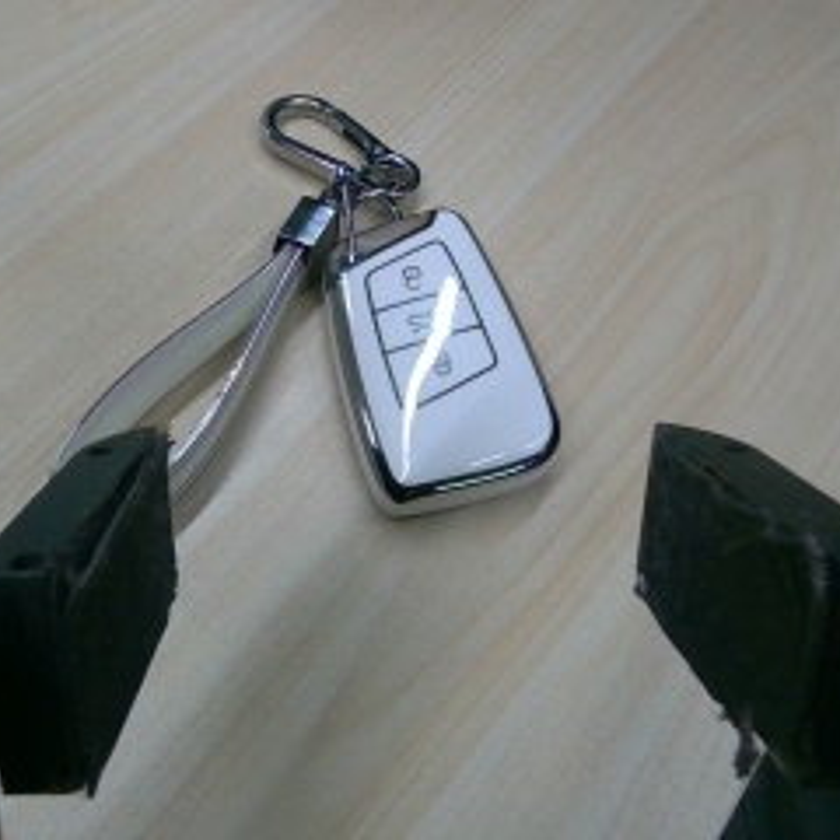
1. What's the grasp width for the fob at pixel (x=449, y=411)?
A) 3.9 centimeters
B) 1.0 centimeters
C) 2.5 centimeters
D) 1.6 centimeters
A
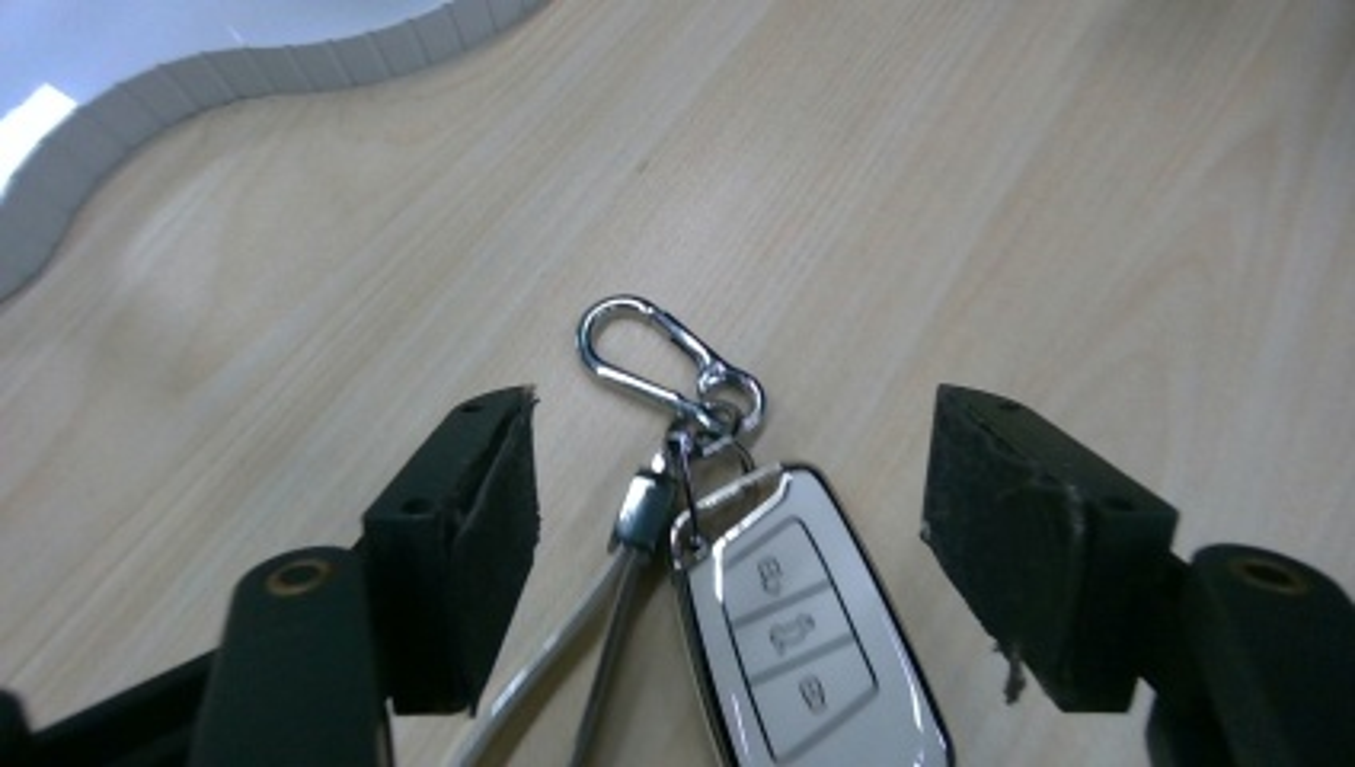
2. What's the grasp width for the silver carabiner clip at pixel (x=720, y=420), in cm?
1.8 centimeters
